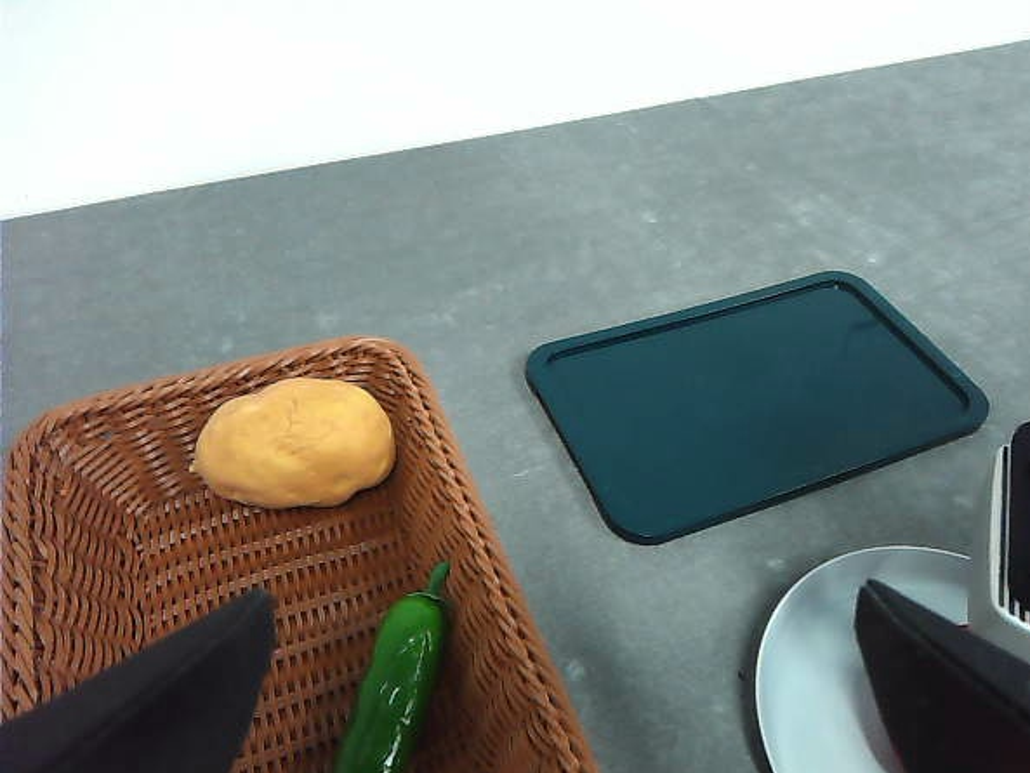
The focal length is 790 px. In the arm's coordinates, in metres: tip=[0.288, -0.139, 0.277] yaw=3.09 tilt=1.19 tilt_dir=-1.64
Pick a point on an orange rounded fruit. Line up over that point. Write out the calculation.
Orange rounded fruit: at (294, 440)
Spot straight below the gripper: below the picture
Offset right in the picture ≈ -0.130 m
Offset up in the picture ≈ 0.207 m
Picture right, in the arm's axes = (cos(yaw), sin(yaw)) = (cos(3.09), sin(3.09)) = (-0.999, 0.052)
Picture up, in the arm's axes = (-sin(yaw), cos(yaw)) = (-0.052, -0.999)
Move = offset right × picture right + offset up × picture up = -0.130 × (-0.999, 0.052) + 0.207 × (-0.052, -0.999) = (0.119, -0.214) m
Goal = tip + move = (0.288, -0.139) + (0.119, -0.214) = (0.407, -0.353) m
Length of the move = √(0.119² + (-0.214)²) = 0.245 m
Lined up before the move (within 0.02 m)? 0.245 ≥ 0.02, so no
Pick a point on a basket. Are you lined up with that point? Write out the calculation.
Basket: at (504, 574)
Spot straight below the gripper: below the picture
Offset right in the picture ≈ -0.025 m
Offset up in the picture ≈ 0.140 m
Picture right, in the arm's axes = (cos(yaw), sin(yaw)) = (cos(3.09), sin(3.09)) = (-0.999, 0.052)
Picture up, in the arm's axes = (-sin(yaw), cos(yaw)) = (-0.052, -0.999)
Move = offset right × picture right + offset up × picture up = -0.025 × (-0.999, 0.052) + 0.140 × (-0.052, -0.999) = (0.018, -0.141) m
Goal = tip + move = (0.288, -0.139) + (0.018, -0.141) = (0.306, -0.280) m
Length of the move = √(0.018² + (-0.141)²) = 0.142 m
Lined up (within 0.02 m)? 0.142 ≥ 0.02, so no
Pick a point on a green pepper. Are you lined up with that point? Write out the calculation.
Green pepper: at (393, 704)
Spot straight below the gripper: below the picture
Offset right in the picture ≈ -0.069 m
Offset up in the picture ≈ 0.093 m
Picture right, in the arm's axes = (cos(yaw), sin(yaw)) = (cos(3.09), sin(3.09)) = (-0.999, 0.052)
Picture up, in the arm's axes = (-sin(yaw), cos(yaw)) = (-0.052, -0.999)
Move = offset right × picture right + offset up × picture up = -0.069 × (-0.999, 0.052) + 0.093 × (-0.052, -0.999) = (0.064, -0.096) m
Goal = tip + move = (0.288, -0.139) + (0.064, -0.096) = (0.352, -0.235) m
Length of the move = √(0.064² + (-0.096)²) = 0.115 m
Lined up (within 0.02 m)? 0.115 ≥ 0.02, so no
